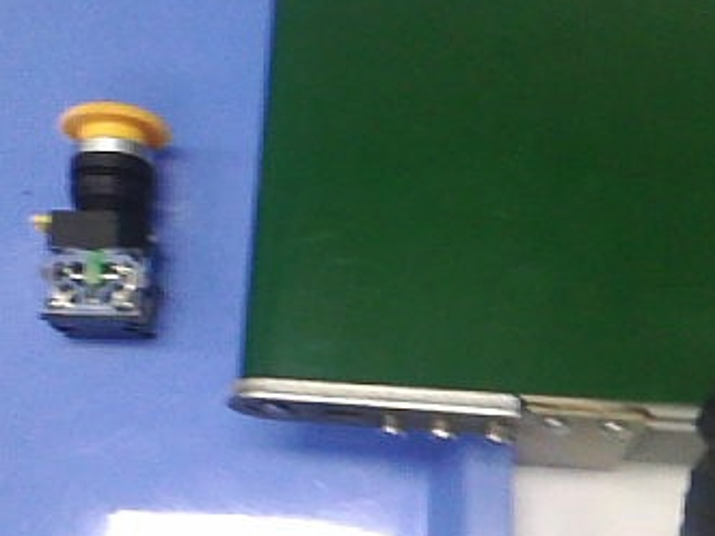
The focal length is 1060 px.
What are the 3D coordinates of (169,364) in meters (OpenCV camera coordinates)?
(-0.064, 0.033, 0.360)

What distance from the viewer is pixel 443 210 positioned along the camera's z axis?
0.305 m

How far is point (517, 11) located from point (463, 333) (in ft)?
0.345

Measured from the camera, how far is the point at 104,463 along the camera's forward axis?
349mm

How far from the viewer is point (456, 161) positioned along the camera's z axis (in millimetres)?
311

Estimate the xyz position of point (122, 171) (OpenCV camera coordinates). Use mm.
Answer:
(-80, -33, 357)

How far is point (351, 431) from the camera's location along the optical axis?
13.70 inches

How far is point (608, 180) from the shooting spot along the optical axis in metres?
0.306

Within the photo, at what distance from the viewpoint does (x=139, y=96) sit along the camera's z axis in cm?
39.9

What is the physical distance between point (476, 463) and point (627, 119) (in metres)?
0.111

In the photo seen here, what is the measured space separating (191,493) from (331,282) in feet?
0.313

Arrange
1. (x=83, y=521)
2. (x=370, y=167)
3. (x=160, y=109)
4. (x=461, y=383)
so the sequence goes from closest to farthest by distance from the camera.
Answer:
(x=461, y=383)
(x=370, y=167)
(x=83, y=521)
(x=160, y=109)

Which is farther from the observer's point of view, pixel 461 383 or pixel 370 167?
pixel 370 167

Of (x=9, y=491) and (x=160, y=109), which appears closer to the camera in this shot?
(x=9, y=491)

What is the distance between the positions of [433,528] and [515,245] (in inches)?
3.80

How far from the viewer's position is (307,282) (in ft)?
0.981

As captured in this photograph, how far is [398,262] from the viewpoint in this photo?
0.300 m

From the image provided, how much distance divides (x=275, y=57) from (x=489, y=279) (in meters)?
0.098

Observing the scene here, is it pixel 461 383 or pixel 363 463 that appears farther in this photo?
pixel 363 463

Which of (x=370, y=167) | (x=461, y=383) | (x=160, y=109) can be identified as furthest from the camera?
(x=160, y=109)

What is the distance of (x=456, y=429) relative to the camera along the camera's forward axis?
0.972 ft

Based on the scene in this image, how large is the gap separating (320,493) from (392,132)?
11.8 cm

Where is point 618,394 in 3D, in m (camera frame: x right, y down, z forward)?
(0.069, 0.033, 0.283)
